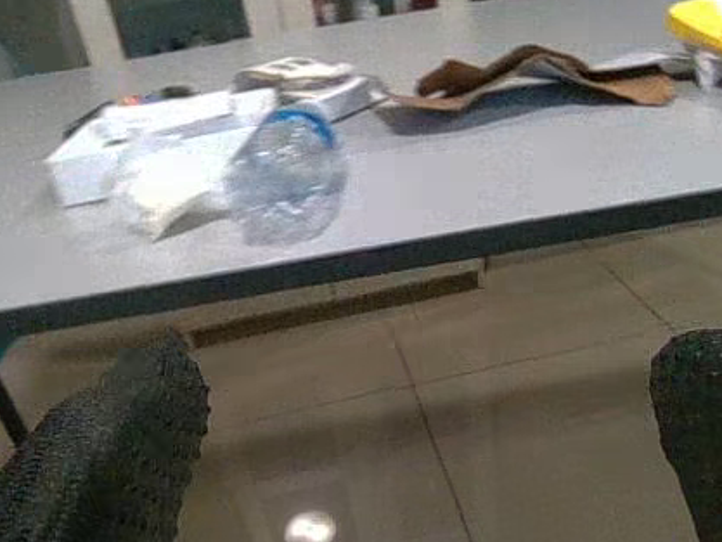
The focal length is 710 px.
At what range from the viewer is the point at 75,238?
0.43 m

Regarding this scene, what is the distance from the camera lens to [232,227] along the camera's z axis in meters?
0.41

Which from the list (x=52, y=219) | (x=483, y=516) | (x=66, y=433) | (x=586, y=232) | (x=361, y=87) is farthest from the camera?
(x=483, y=516)

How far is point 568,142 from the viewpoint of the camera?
1.481 ft

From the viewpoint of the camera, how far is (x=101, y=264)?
15.53 inches

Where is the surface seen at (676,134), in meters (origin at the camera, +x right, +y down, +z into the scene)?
(0.197, -0.085, 0.439)

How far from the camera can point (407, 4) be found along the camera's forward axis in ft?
4.69

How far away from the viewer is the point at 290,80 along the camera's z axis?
1.889 feet

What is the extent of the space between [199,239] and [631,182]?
0.24 metres

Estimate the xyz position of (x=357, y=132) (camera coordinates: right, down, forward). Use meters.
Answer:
(-0.003, -0.103, 0.535)

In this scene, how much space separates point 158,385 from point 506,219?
30.4 centimetres

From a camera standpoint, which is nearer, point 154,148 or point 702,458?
point 702,458

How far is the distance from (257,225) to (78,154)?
169 millimetres

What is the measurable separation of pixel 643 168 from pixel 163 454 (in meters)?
0.38

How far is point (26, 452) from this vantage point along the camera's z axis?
0.228 feet

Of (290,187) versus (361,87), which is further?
(361,87)

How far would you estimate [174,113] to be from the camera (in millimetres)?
547

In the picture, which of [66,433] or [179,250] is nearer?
[66,433]

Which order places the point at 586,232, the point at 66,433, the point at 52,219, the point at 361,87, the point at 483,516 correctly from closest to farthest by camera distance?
the point at 66,433 → the point at 586,232 → the point at 52,219 → the point at 361,87 → the point at 483,516

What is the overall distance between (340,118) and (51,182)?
0.747ft

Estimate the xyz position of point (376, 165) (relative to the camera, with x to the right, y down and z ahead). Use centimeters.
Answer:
(1.0, -6.9, 46.6)

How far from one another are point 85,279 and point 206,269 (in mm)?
69

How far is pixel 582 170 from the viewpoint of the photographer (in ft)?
1.35
